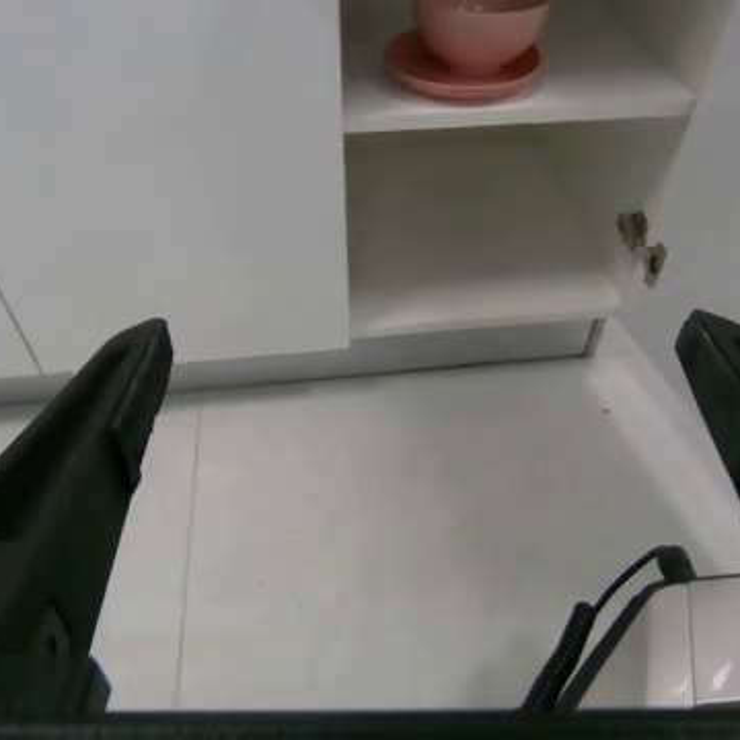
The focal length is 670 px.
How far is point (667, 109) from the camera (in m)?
0.690
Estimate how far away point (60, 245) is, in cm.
68.0
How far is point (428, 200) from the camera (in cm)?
100.0
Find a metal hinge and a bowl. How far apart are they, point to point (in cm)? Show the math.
Metal hinge: at (634, 223), depth: about 81.7 cm
Bowl: at (477, 31), depth: about 65.1 cm
Offset in the image plane: about 26.2 cm
Depth offset = 81.7 - 65.1 = 16.6 cm
Straight-line distance = sqrt(offset in the image plane^2 + depth offset^2) = sqrt(26.2^2 + 16.6^2) = 31.0 cm
